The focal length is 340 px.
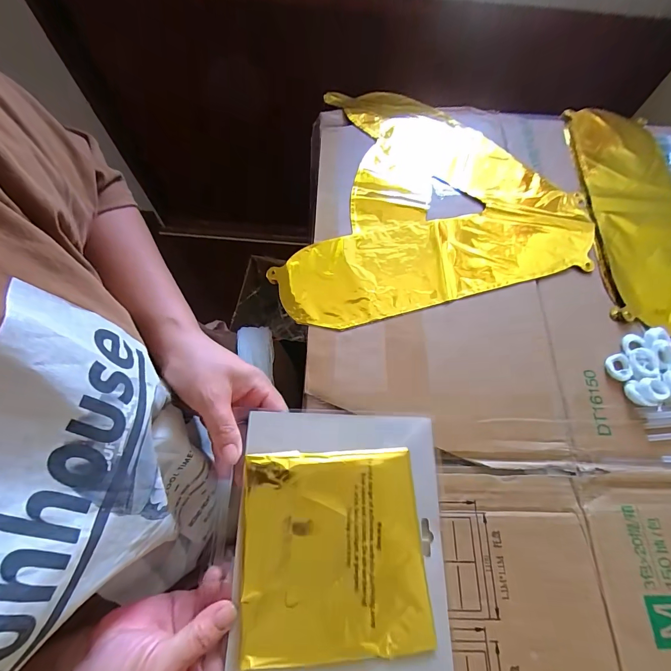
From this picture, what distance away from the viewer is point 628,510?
0.973 ft

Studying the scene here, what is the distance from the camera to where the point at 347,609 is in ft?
0.81

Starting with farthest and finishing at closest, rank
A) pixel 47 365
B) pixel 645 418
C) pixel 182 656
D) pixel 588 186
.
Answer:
pixel 588 186 → pixel 645 418 → pixel 182 656 → pixel 47 365

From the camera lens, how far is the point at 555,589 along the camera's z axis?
10.66 inches

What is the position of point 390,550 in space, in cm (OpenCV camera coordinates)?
(4.3, 16.8, 26.6)

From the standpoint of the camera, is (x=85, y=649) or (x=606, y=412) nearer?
(x=85, y=649)

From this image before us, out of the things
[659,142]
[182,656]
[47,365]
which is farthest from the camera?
[659,142]

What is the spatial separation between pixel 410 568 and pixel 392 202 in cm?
38.1

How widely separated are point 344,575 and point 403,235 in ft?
1.11

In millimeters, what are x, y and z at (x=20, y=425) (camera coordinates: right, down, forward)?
(-160, 46, 173)

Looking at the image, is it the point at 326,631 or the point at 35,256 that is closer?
the point at 35,256

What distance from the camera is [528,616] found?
0.867 feet

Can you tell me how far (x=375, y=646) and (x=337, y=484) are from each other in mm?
110

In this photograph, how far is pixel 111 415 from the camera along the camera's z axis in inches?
7.90

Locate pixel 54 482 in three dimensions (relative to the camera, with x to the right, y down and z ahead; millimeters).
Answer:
(-153, 80, 185)

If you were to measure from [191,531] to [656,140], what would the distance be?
2.581ft

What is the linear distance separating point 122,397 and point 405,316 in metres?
0.26

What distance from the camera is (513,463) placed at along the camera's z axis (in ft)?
1.01

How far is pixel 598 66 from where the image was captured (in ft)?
2.45

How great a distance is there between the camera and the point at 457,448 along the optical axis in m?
0.31

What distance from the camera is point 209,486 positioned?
0.32 metres

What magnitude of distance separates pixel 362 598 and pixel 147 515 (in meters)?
0.17
